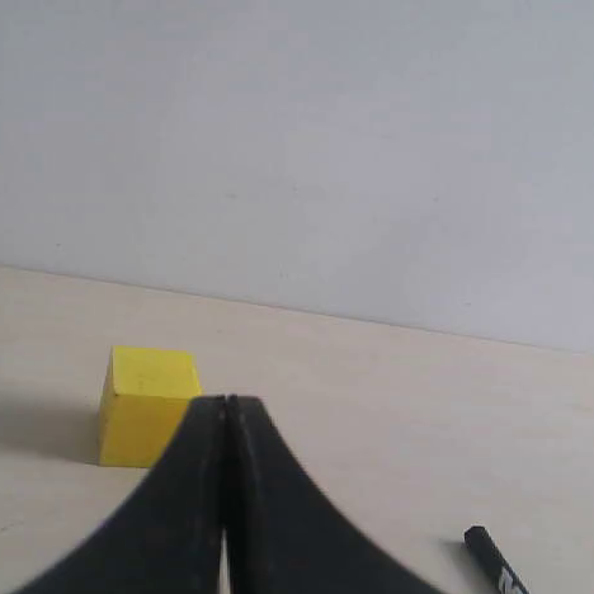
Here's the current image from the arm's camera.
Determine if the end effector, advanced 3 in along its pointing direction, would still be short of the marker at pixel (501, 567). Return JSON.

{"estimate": true}

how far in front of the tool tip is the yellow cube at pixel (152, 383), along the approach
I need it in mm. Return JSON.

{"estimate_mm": 268}

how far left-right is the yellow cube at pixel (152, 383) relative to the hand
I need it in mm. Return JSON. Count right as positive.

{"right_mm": -50}

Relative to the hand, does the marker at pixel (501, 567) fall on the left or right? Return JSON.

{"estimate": "right"}

